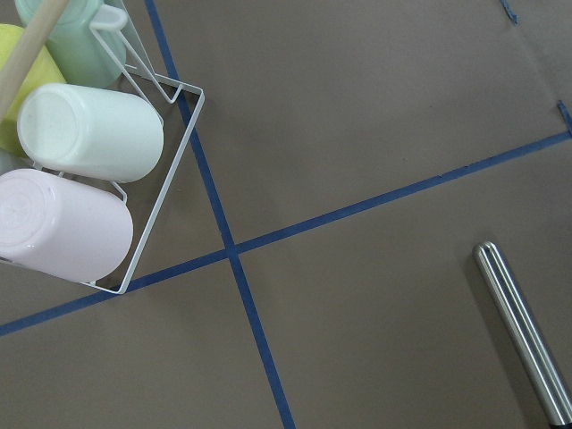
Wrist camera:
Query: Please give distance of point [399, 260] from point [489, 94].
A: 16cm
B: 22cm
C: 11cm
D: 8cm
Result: B
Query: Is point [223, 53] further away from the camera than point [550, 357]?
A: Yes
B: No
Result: A
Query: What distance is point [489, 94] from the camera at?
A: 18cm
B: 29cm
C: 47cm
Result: C
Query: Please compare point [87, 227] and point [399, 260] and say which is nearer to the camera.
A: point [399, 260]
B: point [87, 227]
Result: B
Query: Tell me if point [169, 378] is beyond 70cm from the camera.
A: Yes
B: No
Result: B
